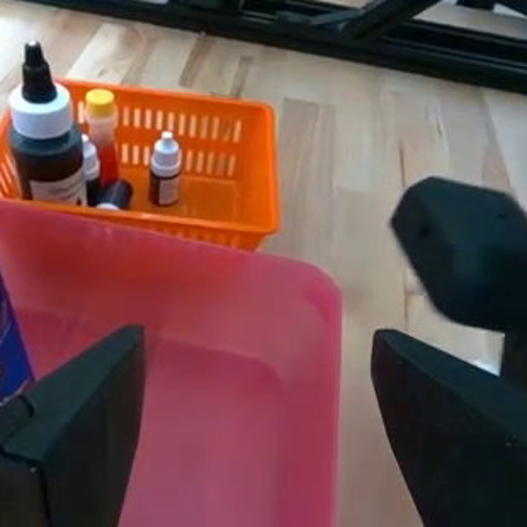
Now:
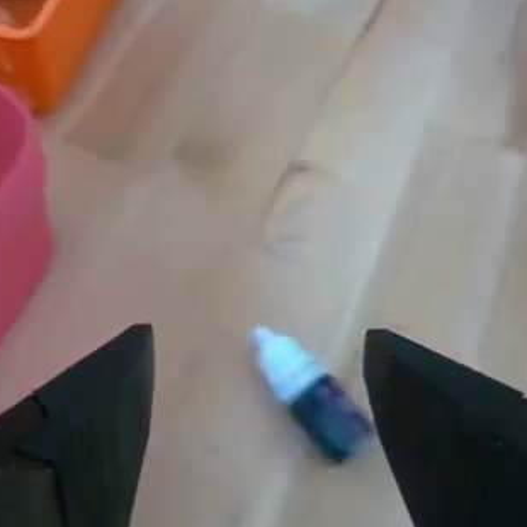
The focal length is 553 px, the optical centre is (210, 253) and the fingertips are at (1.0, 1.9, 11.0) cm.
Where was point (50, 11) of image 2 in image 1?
[273, 210]
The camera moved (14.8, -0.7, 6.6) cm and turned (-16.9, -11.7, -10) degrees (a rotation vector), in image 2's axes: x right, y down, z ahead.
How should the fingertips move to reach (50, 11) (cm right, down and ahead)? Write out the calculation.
Match in image 1: (273, 210)
Lens distortion: small
With the camera's turn undone = (273, 210) rotated by (16.9, 11.7, 10) degrees = (424, 55)
Disparity in x = 424 − 50 = 374 px
Pixels from centre = 424 − 210 = 214 px
Depth = (focal length × move right − pixels from centre × move ahead) / disparity = (553 × 14.8 − 214 × 6.6) / 374 = (8184.4 − 1412.4) / 374 = 6772 / 374 = 18.1 cm
Right of the camera = (x − centre x) × depth / focal length = (50 − 210) × 18.1 / 553 = -5.2 cm
Down from the camera = (y − centre y) × depth / focal length = (11 − 253) × 18.1 / 553 = -7.9 cm
From the fingertips = (right, down, depth) − fingertips = (-5.2, -7.9, 18.1) − (1.0, 1.9, 11.0) = (-6.2, -9.8, 7.1) cm
If I closed now, would that point be between the fingertips? no
